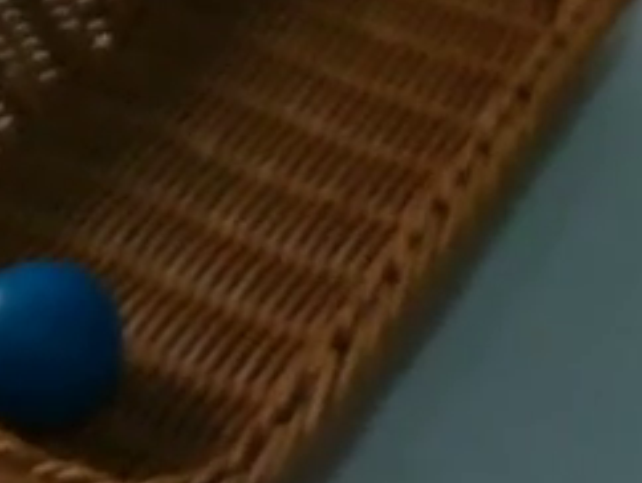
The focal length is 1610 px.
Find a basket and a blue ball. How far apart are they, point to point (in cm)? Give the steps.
Basket: pixel (250, 46), depth ≈ 55.4 cm
Blue ball: pixel (38, 333), depth ≈ 42.4 cm
Gap in the image plane ≈ 9.7 cm
Depth gap = 55.4 - 42.4 = 13.0 cm
Total distance = √(gap in the image plane² + depth gap²) = √(9.7² + 13.0²) = 16.2 cm
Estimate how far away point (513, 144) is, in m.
0.46
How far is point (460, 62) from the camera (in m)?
0.55
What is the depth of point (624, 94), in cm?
55.6
